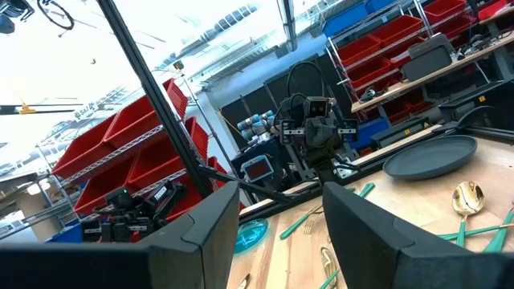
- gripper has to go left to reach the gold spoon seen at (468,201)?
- Nope.
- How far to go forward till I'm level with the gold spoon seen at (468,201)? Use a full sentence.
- The gold spoon seen at (468,201) lies ahead of the gripper tips, along the gripper axis, by 25.8 cm.
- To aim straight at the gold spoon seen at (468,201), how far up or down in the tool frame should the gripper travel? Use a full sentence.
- To bring the jaws onto the gold spoon seen at (468,201) vertically in the wrist view, the gripper should travel 17.2 cm down.
